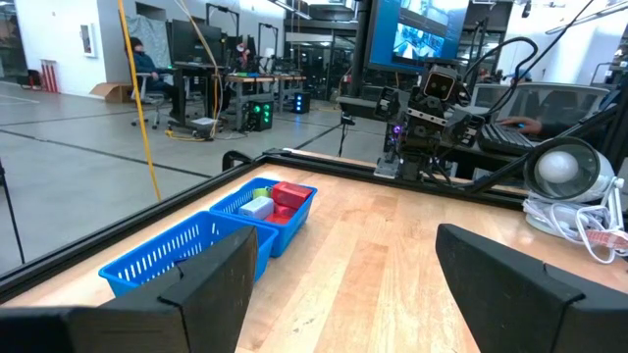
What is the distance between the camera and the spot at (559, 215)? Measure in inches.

22.4 inches.

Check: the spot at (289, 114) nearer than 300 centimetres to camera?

Nope.

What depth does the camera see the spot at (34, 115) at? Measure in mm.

4206 millimetres.

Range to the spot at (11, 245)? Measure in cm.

173.5 centimetres.

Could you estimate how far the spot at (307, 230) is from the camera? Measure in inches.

20.5 inches.

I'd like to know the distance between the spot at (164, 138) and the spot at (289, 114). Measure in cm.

224.3 centimetres.

